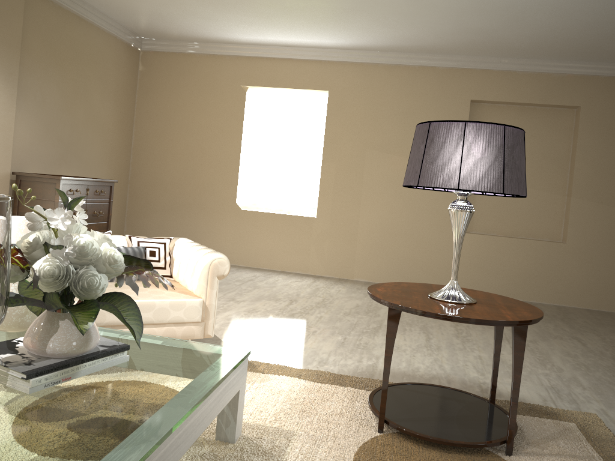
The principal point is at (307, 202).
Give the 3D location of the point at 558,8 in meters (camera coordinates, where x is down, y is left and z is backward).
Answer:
(-1.40, -1.82, -3.85)

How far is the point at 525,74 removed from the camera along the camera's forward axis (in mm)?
5227

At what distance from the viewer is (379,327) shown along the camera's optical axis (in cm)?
363

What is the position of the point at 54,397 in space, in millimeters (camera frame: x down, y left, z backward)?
(2457, 3187, -6696)

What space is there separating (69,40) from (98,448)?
186 inches

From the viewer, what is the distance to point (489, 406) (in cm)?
223

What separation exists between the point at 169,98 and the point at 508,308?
4.75 metres

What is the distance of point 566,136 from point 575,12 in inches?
67.4

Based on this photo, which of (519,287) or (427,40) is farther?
(519,287)

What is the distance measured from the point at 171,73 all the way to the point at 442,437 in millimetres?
5001

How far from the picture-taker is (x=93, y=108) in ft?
17.0

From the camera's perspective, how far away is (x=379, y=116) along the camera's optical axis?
18.0ft

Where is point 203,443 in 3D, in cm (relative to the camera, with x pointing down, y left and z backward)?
(80, 35, -177)

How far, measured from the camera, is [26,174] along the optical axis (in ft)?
13.5

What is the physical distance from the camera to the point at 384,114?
18.0ft

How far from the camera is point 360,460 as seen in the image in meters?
1.75

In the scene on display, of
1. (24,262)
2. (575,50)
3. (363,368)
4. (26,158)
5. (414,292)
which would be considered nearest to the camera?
(24,262)

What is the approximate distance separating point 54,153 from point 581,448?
442cm

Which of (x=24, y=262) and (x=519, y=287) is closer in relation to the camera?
(x=24, y=262)

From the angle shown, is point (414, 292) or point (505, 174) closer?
point (505, 174)

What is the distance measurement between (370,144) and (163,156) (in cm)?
229

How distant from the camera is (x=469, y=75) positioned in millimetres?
5324

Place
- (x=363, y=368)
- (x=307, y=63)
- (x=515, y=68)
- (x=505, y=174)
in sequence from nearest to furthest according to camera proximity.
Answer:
(x=505, y=174), (x=363, y=368), (x=515, y=68), (x=307, y=63)
